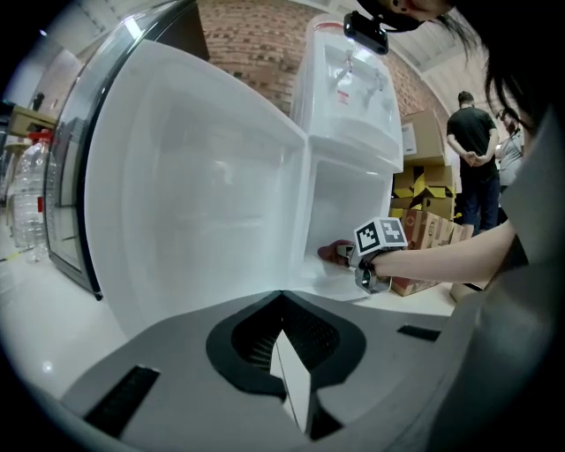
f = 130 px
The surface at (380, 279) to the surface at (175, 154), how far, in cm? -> They're about 40.9 centimeters apart.
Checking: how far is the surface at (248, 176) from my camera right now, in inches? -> Its depth is about 7.3 inches.
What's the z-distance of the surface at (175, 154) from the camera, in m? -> The surface at (175, 154) sits about 0.109 meters away.
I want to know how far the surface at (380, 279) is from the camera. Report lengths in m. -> I'd estimate 0.244 meters.
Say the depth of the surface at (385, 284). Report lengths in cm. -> 23.8 centimeters.
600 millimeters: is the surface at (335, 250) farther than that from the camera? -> no
